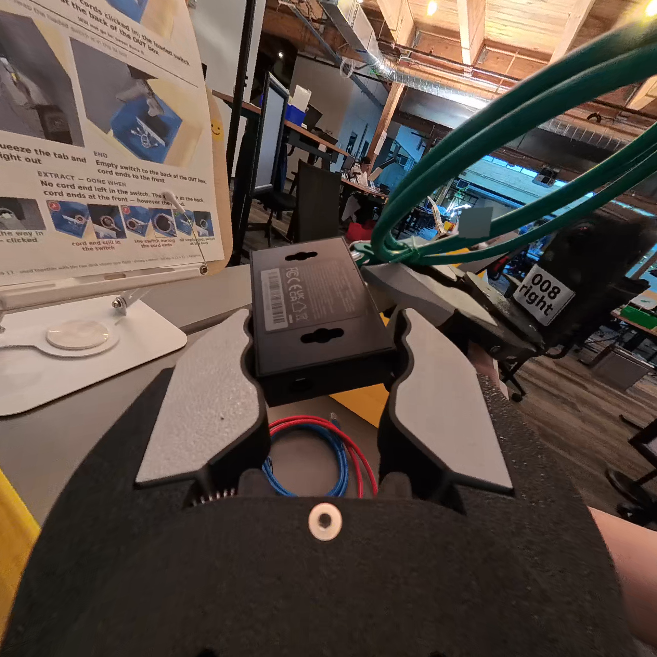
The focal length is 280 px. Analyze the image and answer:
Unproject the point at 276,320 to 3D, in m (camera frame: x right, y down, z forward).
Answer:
(-0.021, -0.003, 0.113)

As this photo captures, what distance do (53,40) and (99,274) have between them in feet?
0.599

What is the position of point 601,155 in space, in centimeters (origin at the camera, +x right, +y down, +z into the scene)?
(451.7, -287.3, 456.9)

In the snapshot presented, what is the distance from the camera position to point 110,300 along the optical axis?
44.9cm

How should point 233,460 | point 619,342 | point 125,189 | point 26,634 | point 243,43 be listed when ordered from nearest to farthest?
point 26,634 → point 233,460 → point 125,189 → point 243,43 → point 619,342

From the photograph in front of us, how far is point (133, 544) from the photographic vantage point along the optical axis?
49 mm

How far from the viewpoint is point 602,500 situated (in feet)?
5.297

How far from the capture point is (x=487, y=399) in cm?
8.0

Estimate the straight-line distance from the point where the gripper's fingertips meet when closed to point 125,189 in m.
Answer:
0.280

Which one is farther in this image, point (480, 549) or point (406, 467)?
point (406, 467)

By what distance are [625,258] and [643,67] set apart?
0.139 metres

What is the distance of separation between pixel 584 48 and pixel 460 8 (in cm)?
529.5

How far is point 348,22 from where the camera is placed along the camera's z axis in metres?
3.763

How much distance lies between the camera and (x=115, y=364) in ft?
1.170

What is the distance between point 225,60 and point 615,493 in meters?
6.748

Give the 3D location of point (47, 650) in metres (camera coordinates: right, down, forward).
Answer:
(-0.039, 0.045, 0.039)

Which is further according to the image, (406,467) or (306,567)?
(406,467)

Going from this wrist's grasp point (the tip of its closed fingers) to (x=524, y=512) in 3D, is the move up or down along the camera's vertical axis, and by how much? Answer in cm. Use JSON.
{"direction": "down", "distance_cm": 4.5}

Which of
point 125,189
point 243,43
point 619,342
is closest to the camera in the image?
point 125,189

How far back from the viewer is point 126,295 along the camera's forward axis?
16.36 inches

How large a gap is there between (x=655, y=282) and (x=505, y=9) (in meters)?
4.355

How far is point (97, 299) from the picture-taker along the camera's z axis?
43.9 cm

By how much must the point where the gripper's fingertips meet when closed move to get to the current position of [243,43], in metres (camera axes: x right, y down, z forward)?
(-0.453, -1.516, 1.329)

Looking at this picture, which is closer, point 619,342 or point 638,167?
point 638,167

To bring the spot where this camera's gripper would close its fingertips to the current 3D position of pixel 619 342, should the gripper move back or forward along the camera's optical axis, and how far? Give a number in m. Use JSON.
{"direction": "forward", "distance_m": 3.988}

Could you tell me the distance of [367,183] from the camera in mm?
4598

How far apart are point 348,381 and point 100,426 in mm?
321
